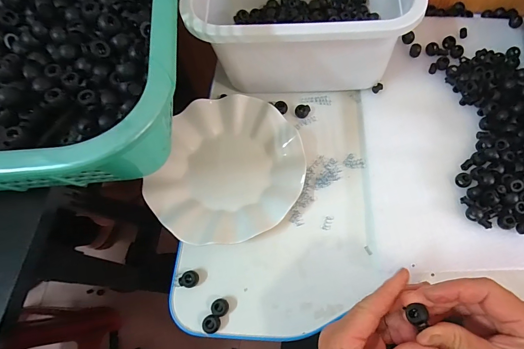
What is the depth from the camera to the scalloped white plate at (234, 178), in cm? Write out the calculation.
Edge pixels: (143, 178), (305, 177)
True span across the line of sight: about 19.3 cm
Span in the image = sqrt((305 - 143)^2 + (178 - 177)^2) = 162 px
Focal length: about 310 px
Depth = focal length * true span / span in the image = 310 * 19.3 / 162 = 36.9 cm
